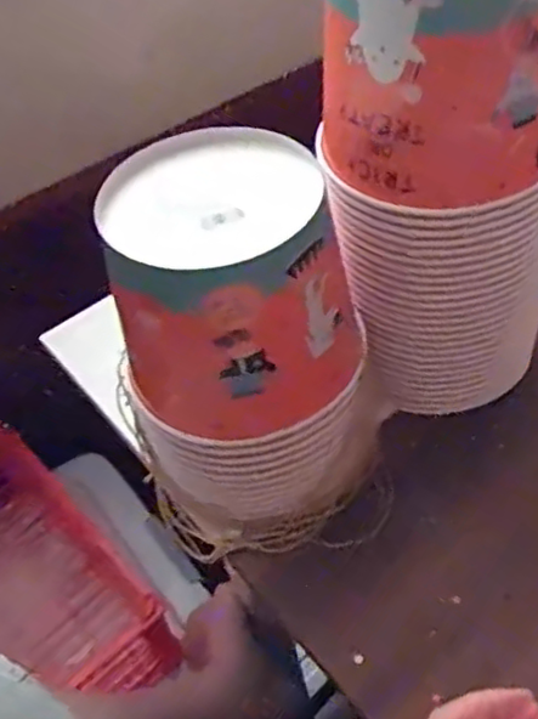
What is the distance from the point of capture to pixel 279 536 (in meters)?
0.60

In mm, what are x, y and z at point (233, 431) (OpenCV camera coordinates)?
(-22, 45, 494)

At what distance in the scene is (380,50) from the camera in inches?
16.23

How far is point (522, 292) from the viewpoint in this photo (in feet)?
1.87

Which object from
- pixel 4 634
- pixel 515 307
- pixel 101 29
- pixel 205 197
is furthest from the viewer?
pixel 4 634

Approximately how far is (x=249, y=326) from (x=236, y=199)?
0.287 feet

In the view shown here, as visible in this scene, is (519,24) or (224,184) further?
(224,184)

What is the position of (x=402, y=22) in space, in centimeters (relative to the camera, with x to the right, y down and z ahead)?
(7.1, -17.9, 39.9)

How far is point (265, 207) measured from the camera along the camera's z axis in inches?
18.20

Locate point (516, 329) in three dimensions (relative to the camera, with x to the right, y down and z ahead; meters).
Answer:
(0.195, -0.024, 0.596)

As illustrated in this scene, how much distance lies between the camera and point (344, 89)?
0.45 m

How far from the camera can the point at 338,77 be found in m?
0.45

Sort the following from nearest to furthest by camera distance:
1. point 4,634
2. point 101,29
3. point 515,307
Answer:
point 515,307, point 101,29, point 4,634

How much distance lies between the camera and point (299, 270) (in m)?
0.42

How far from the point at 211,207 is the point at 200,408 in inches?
4.88

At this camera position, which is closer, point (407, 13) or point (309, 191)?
point (407, 13)

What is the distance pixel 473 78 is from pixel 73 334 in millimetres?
480

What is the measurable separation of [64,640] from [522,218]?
791mm

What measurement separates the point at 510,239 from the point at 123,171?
10.18 inches

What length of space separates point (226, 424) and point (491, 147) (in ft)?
0.76

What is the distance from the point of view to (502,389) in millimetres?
626

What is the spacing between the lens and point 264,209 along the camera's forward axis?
0.46 meters

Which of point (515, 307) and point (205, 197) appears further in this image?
point (515, 307)
